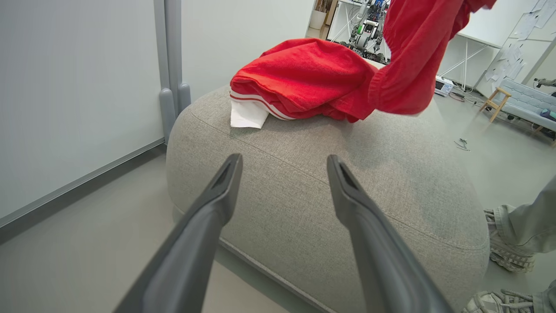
- Please tell me whether the surface at (385, 296) or the surface at (90, 121) is farther from the camera. Reply in plain English.
- Between the surface at (385, 296) and the surface at (90, 121), the more distant from the lens is the surface at (90, 121).
- Which one is more in the foreground, the surface at (160, 89) or the surface at (357, 297)? Reply in plain English.
- Looking at the surface at (160, 89) and the surface at (357, 297), the camera sits closer to the surface at (357, 297).
- Report the depth value at the surface at (334, 119). Reply in plain English.
- The surface at (334, 119) has a depth from the camera of 368 mm.
- The surface at (342, 212) or the surface at (295, 174): which one is farther away from the camera? Reply in plain English.
- Of the surface at (342, 212) and the surface at (295, 174), the one farther from the camera is the surface at (295, 174).
